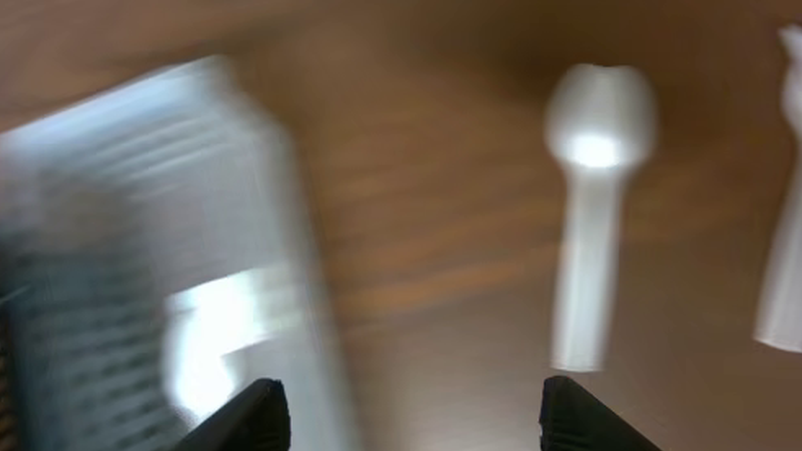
(1) do i go right to grab the spoon at (600,111)? (Y/N)
Solution: Y
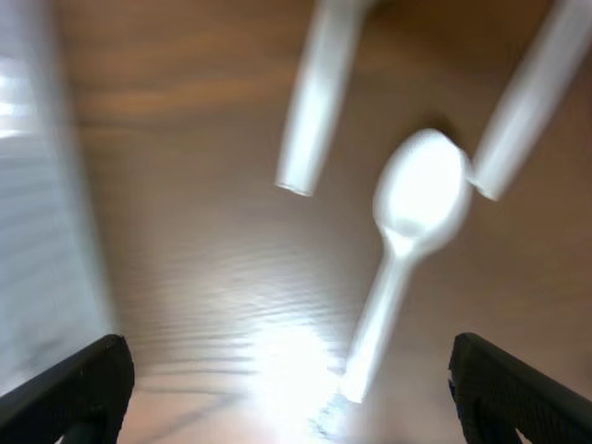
(2) do i go right to grab the white spoon at (423,196)? (Y/N)
Solution: Y
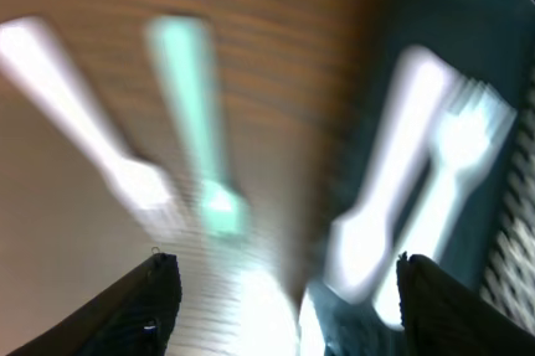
(3) do i go right to grab the white fork at (474,124)? (Y/N)
Solution: Y
